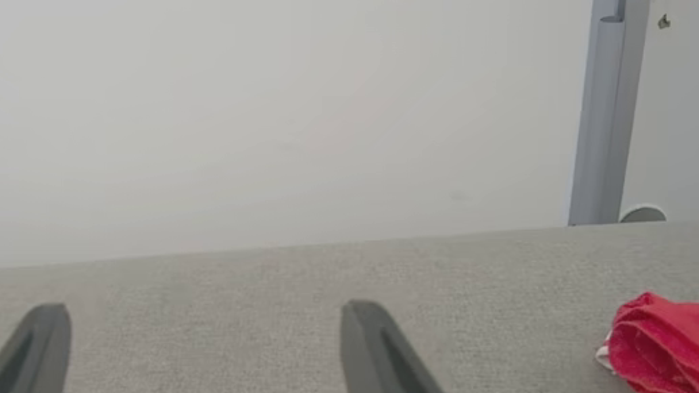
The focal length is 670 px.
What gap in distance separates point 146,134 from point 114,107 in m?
0.04

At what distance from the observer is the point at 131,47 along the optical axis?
0.59 metres

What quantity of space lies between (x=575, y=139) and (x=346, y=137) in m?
0.21

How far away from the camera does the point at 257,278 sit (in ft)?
1.49

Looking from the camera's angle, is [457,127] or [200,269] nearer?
[200,269]

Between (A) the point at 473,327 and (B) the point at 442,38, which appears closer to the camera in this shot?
(A) the point at 473,327

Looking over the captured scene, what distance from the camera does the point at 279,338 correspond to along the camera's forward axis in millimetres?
382

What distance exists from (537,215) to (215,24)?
0.37 m

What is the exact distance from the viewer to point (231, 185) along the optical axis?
664mm

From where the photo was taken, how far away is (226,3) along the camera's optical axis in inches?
23.22

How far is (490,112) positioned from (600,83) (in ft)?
0.34

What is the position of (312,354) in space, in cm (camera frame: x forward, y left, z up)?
(36.8, 2.0, -8.6)

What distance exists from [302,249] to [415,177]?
0.720ft

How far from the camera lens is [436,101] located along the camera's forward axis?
65.8 cm

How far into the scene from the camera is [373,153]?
0.67m

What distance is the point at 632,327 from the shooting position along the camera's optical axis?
323mm

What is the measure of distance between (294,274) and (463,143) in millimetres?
284

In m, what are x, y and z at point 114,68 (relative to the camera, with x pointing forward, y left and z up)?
(0.598, 0.218, 0.122)

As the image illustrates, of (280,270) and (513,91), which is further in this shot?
(513,91)

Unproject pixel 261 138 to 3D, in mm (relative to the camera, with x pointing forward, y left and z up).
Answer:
(649, 85, 57)

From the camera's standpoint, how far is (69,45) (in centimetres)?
58.2
